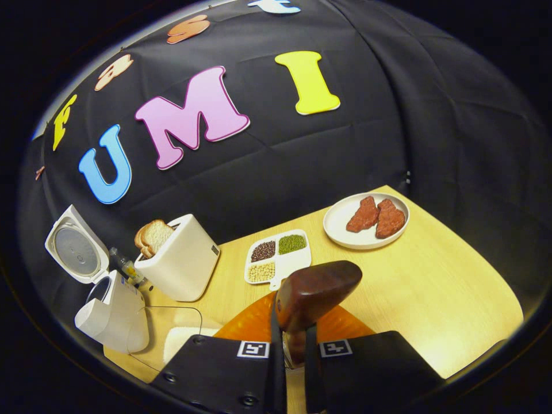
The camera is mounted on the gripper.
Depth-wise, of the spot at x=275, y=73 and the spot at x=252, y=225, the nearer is the spot at x=275, y=73.
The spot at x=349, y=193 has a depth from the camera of 641 millimetres.
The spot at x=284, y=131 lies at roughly 528 millimetres from the camera.
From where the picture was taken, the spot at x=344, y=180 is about 618 millimetres away.
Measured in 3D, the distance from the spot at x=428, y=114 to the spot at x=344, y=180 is 457 millimetres.
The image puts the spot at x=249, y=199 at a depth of 612 millimetres.
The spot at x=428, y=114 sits 400 millimetres from the camera.
